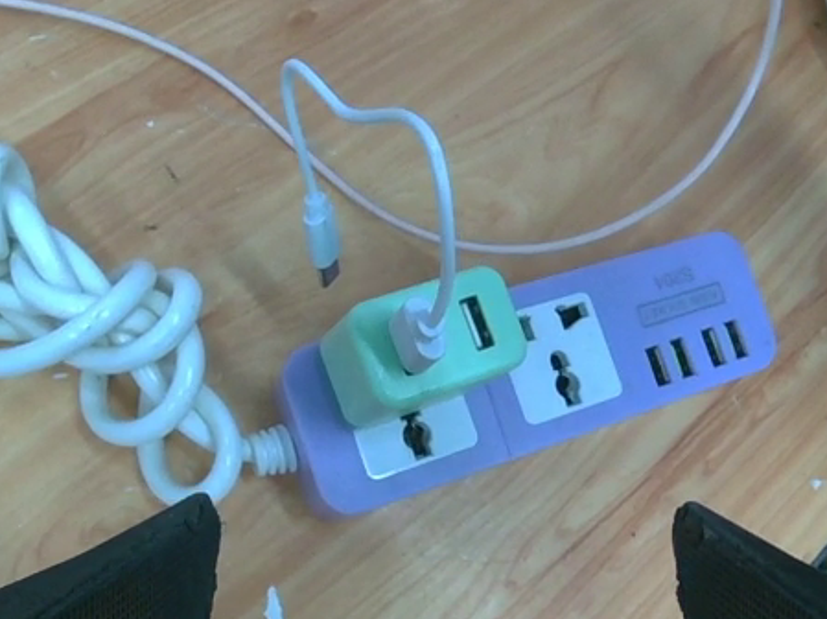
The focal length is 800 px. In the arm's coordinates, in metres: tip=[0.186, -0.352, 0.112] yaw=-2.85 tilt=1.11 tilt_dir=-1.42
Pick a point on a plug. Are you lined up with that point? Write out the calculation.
Plug: pixel (477, 352)
Going straight down, the gripper lands at: (351, 542)
Offset right in the picture ≈ 0.014 m
Offset up in the picture ≈ 0.040 m
Picture right, in the arm's axes = (cos(yaw), sin(yaw)) = (cos(-2.85), sin(-2.85)) = (-0.958, -0.287)
Picture up, in the arm's axes = (-sin(yaw), cos(yaw)) = (0.287, -0.958)
Move = offset right * picture right + offset up * picture up = 0.014 * (-0.958, -0.287) + 0.040 * (0.287, -0.958) = (-0.002, -0.042) m
Target = tip + move = (0.186, -0.352) + (-0.002, -0.042) = (0.184, -0.394) m
Length of the move = sqrt((-0.002)^2 + (-0.042)^2) = 0.042 m
Lined up (within 0.02 m)? 0.042 >= 0.02, so no
